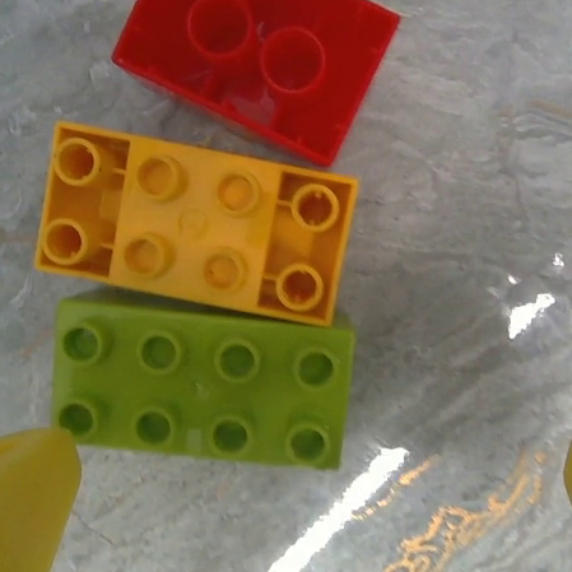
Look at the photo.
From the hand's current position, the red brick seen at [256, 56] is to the left.
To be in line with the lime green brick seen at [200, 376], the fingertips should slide 0.025 m to the left.
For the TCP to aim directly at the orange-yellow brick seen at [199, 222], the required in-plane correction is 0.025 m to the left and 0.036 m up.
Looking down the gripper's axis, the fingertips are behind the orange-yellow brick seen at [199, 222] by 0.027 m.
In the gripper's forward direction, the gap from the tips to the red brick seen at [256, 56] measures 0.038 m.
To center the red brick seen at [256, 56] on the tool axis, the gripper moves 0.013 m to the left and 0.067 m up.
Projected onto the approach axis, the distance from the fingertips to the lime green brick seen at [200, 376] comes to 0.016 m.
